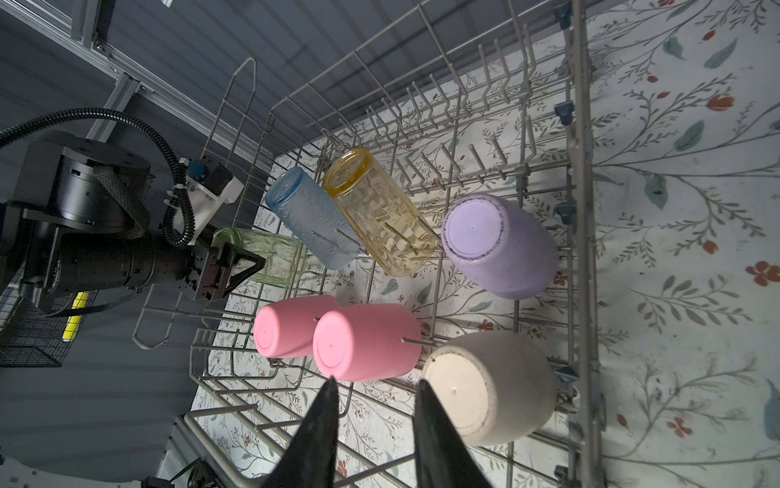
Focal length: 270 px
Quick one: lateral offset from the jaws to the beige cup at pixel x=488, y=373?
Right 6.7 centimetres.
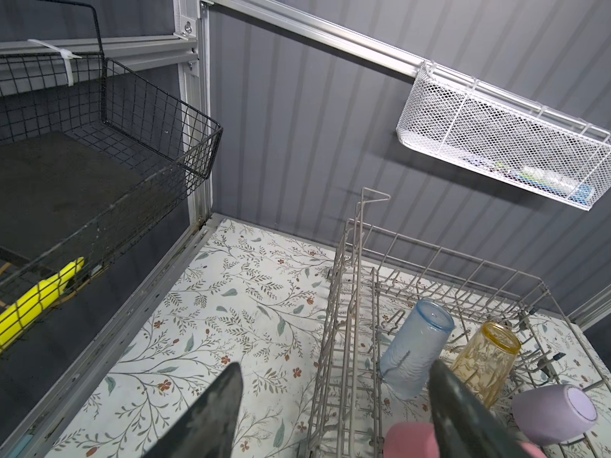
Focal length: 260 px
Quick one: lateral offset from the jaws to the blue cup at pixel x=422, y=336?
Right 14.0 centimetres.
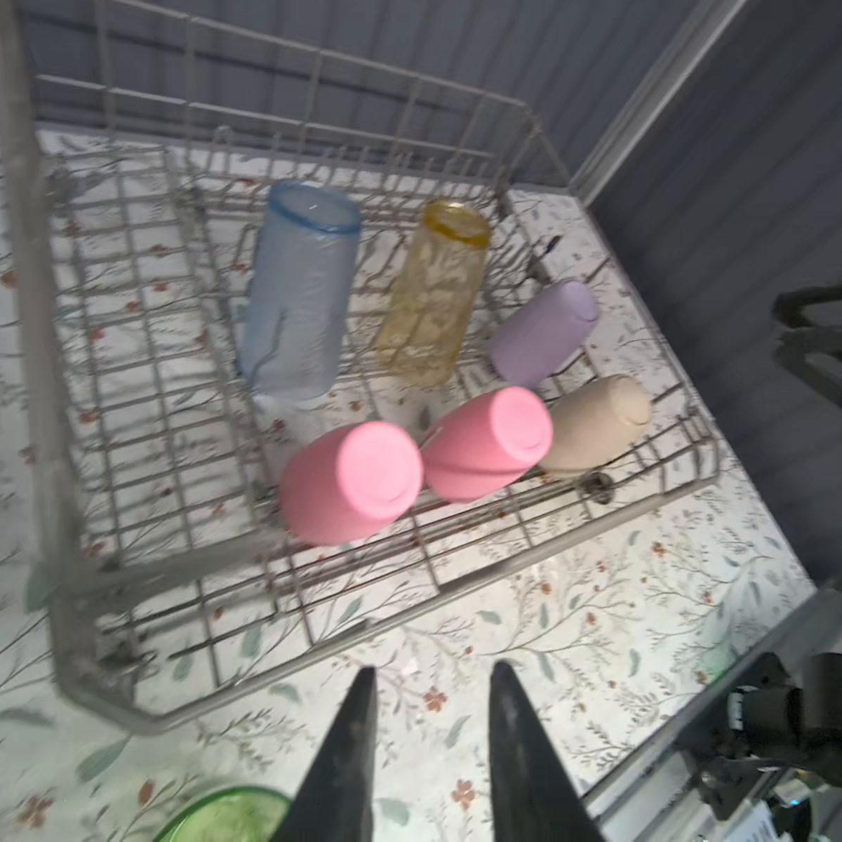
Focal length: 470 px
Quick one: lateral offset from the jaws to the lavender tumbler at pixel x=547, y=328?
Right 11.5 centimetres.
